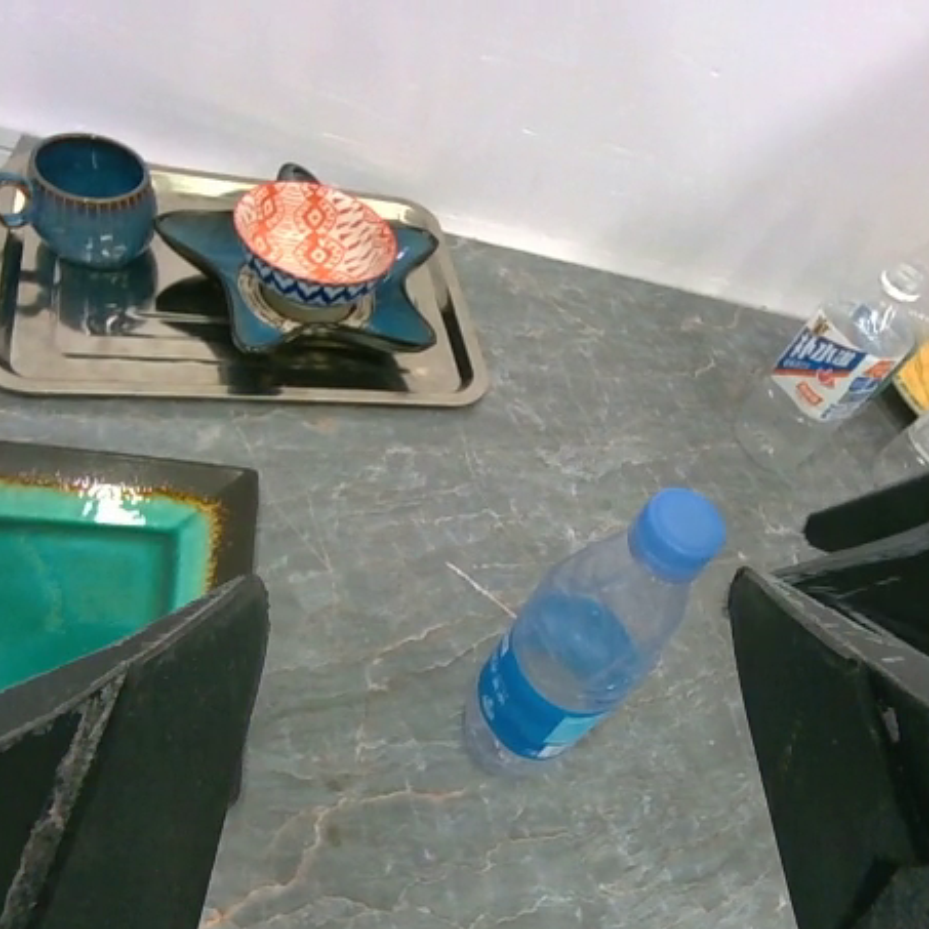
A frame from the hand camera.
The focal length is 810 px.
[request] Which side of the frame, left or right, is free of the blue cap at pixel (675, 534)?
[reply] Left.
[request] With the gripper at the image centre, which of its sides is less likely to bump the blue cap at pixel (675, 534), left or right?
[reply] Left.
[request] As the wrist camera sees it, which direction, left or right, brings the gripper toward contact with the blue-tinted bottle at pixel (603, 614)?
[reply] Right.
